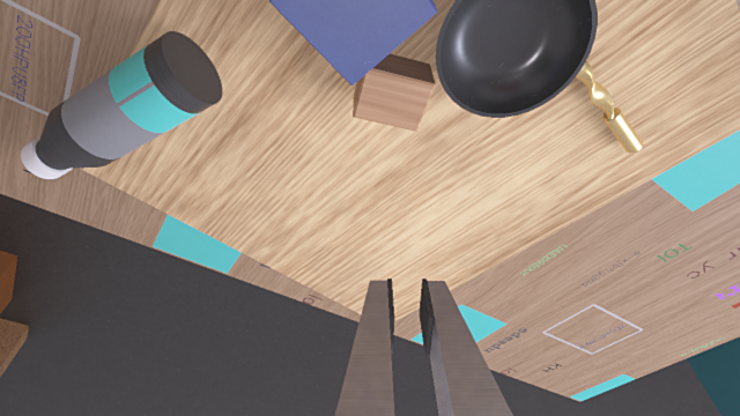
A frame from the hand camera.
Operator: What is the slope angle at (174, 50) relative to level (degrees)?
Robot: Roughly 90°.
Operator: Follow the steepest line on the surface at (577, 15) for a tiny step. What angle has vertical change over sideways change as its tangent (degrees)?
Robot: Roughly 56°.
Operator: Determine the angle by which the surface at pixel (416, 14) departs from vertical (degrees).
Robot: Roughly 90°.
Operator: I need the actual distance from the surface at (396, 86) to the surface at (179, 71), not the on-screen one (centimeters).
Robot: Roughly 13.3 cm.
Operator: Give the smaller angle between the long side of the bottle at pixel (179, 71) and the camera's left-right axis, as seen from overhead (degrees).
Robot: Roughly 28°.
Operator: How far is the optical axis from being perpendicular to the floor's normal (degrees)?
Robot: Roughly 48°.
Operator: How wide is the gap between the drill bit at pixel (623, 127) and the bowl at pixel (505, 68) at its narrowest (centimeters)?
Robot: Roughly 1.3 cm.
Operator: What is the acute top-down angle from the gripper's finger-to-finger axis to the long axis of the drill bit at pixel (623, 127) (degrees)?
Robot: Roughly 44°.
